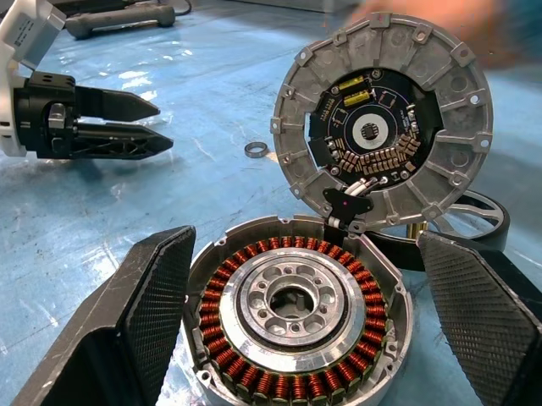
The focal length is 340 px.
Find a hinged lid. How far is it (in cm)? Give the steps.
Location: (382, 128)
Edges: (285, 173), (484, 77)
Size in the image = √((484 - 285)² + (173 - 77)²) = 221 px
Physical size ≈ 9.0 cm
Depth = focal length · physical size / size in the image = 340 · 9.0 / 221 = 13.8 cm
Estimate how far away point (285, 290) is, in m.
0.150
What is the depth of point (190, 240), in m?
0.099
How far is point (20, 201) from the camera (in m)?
0.251
